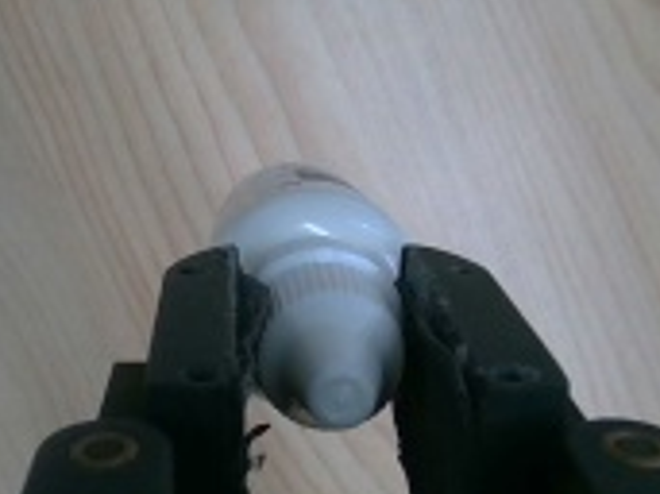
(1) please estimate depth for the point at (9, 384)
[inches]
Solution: 9.5 inches
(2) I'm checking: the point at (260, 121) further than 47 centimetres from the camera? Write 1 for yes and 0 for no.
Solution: 0
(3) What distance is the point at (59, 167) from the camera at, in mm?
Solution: 235 millimetres
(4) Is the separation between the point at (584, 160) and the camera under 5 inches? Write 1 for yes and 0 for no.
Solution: 0
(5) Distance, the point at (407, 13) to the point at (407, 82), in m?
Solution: 0.019 metres
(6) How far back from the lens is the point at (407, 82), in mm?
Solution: 245 millimetres
